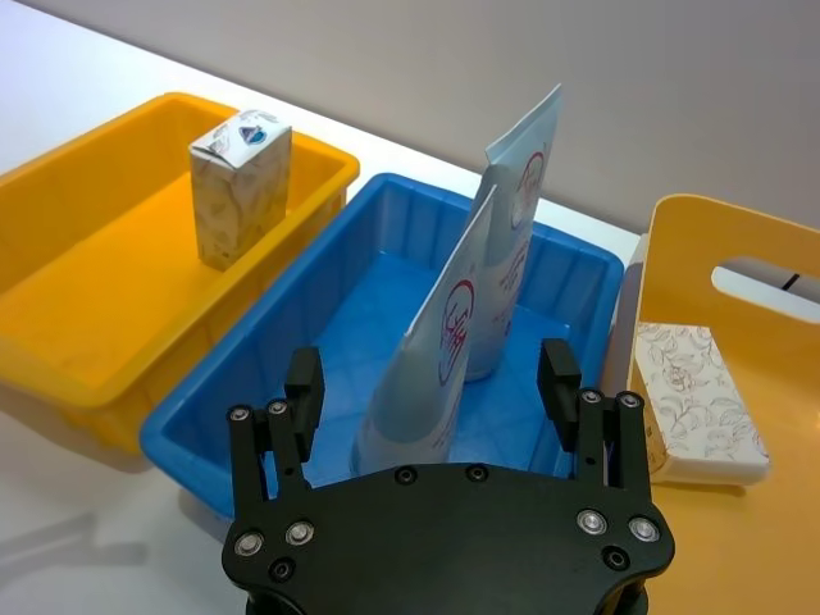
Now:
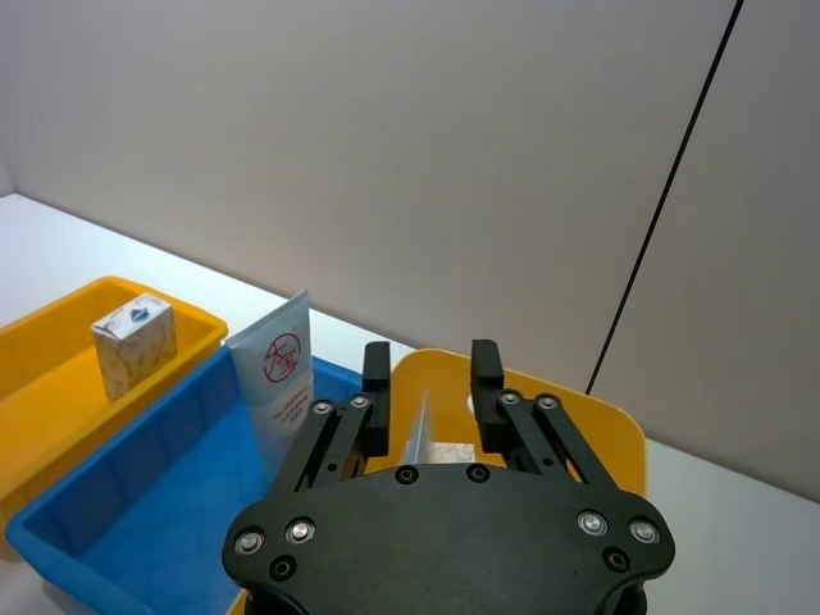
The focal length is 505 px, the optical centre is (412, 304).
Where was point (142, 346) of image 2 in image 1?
[257, 182]
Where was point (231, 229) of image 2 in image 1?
[325, 38]
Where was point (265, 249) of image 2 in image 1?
[375, 66]
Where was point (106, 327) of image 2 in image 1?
[213, 149]
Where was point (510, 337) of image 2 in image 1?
[728, 191]
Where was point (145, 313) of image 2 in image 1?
[260, 133]
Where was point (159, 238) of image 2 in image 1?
[216, 57]
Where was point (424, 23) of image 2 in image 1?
out of view
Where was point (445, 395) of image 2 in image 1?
[679, 262]
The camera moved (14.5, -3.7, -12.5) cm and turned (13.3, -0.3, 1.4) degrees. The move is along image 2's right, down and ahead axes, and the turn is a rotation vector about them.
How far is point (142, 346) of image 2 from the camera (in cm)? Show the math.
Match in image 1: (257, 182)
Lens distortion: small
Corrected for the turn = (257, 182) rotated by (-13.3, 0.3, -1.4) degrees = (263, 305)
Shift in x = 263 - 142 = 121 px
Pixels from centre = 263 - 412 = -149 px
Depth = (focal length * move right - pixels from centre * move ahead) / shift = (505 * 14.5 - (-149) * (-12.5)) / 121 = (7322.5 - 1862.5) / 121 = 5460 / 121 = 45.1 cm
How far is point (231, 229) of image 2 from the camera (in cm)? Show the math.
Match in image 1: (325, 38)
Lens distortion: small
Corrected for the turn = (325, 38) rotated by (-13.3, 0.3, -1.4) degrees = (331, 176)
Shift in x = 331 - 231 = 100 px
Pixels from centre = 331 - 412 = -81 px
Depth = (focal length * move right - pixels from centre * move ahead) / shift = (505 * 14.5 - (-81) * (-12.5)) / 100 = (7322.5 - 1012.5) / 100 = 6310 / 100 = 63.1 cm
